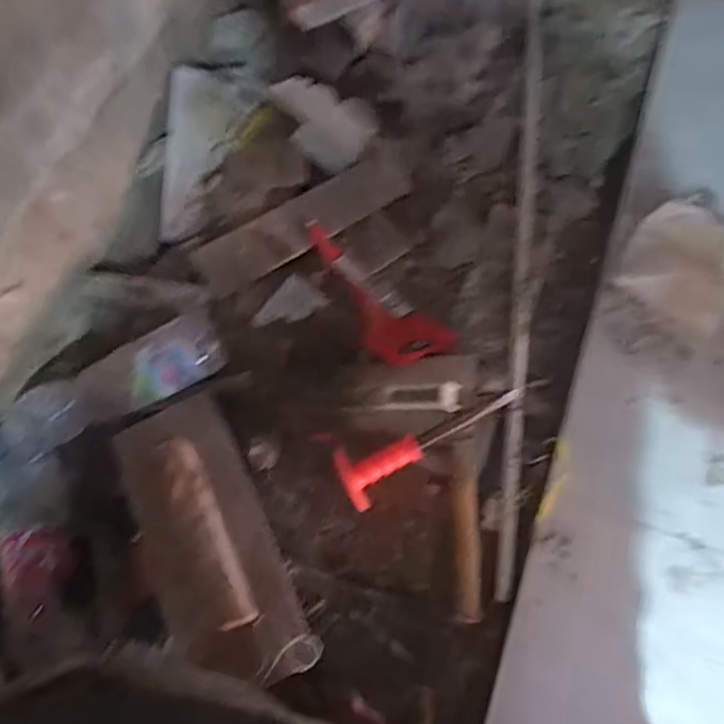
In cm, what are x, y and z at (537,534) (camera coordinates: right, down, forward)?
(20.6, 20.3, 64.0)

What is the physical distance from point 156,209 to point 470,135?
1.698 ft

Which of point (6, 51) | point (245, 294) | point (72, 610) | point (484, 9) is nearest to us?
point (6, 51)

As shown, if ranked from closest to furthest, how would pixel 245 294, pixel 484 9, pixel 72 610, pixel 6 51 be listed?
pixel 6 51
pixel 72 610
pixel 245 294
pixel 484 9

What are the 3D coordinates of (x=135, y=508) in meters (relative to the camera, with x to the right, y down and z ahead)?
(-0.290, 0.188, 0.699)

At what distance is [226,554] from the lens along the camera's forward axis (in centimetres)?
62.2

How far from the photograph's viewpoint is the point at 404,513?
0.685m

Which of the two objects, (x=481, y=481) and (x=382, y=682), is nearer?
(x=382, y=682)

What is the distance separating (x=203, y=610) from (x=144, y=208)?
1.987 ft

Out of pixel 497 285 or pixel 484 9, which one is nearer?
pixel 497 285

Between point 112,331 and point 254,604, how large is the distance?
45.8cm

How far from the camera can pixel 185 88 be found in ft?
2.759

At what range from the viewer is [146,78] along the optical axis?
789 mm

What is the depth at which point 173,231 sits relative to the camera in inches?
33.14

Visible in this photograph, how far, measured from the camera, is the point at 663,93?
982mm

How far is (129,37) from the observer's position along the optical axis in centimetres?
73.4

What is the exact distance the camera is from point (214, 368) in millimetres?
734

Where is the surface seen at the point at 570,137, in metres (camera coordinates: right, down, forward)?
(0.313, -0.336, 0.817)

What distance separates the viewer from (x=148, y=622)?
2.146 feet

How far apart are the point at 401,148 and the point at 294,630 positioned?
709mm

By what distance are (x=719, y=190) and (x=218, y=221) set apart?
83.6 centimetres

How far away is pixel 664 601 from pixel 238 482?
52.4 cm

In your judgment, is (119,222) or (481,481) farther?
(119,222)
